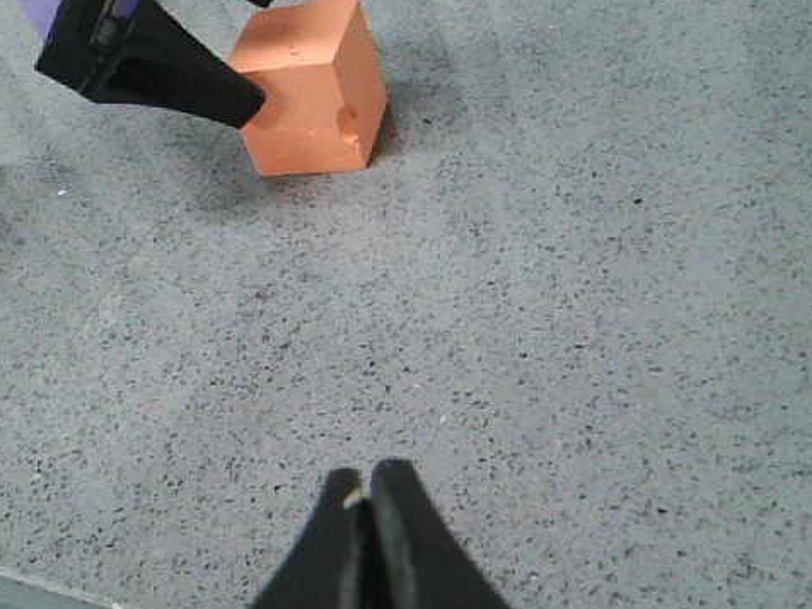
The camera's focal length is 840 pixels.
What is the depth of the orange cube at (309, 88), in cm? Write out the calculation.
True span ≈ 8.2 cm
Opposite edges: (294, 6), (324, 170)
Span in the image = √((324 - 294)² + (170 - 6)²) = 167 px
Distance from the camera = focal length × true span / span in the image = 840 × 8.2 / 167 = 41.2 cm
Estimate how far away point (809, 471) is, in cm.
25.7
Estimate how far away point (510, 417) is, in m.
0.298
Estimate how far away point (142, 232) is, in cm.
43.3
